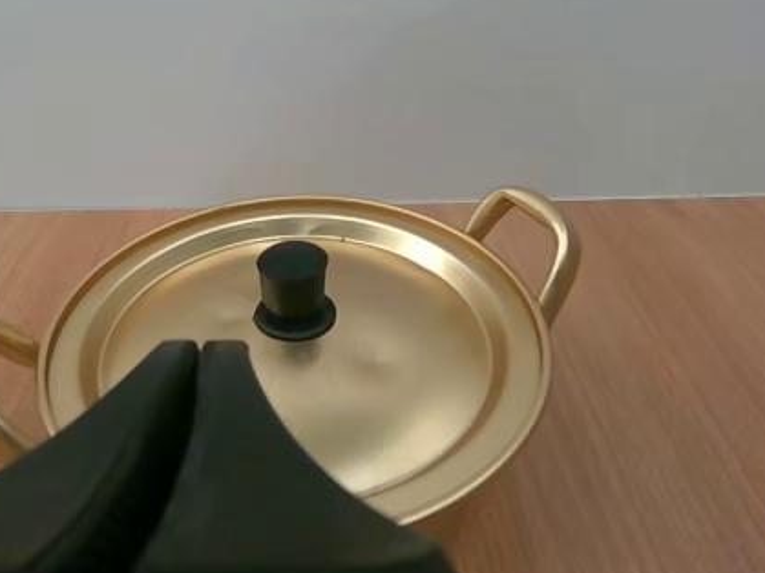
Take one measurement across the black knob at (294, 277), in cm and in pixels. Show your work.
Physical size ≈ 3.1 cm
Opposite edges: (294, 241), (294, 340)
Apparent size = 340 - 241 = 99 px
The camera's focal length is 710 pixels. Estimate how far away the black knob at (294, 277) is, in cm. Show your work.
Depth = focal length · physical size / apparent size = 710 · 3.1 / 99 = 22.2 cm
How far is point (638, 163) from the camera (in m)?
0.43
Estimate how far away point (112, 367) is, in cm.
23.2
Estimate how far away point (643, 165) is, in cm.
42.8
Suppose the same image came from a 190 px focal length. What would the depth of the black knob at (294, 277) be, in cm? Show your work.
Depth = focal length · physical size / apparent size = 190 · 3.1 / 99 = 5.9 cm
